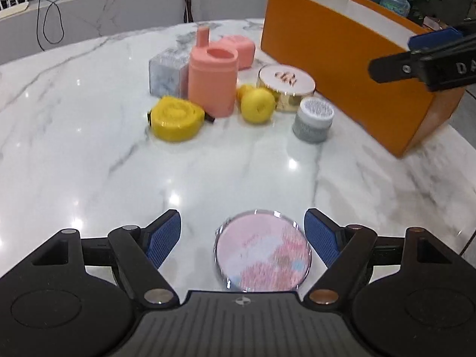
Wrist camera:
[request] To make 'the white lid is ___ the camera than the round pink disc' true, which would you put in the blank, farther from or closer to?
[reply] Farther from.
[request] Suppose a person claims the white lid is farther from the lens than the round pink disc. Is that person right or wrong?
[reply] Right.
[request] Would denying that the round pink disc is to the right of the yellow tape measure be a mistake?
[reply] Yes.
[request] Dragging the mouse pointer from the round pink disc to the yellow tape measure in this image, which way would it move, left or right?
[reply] Left.
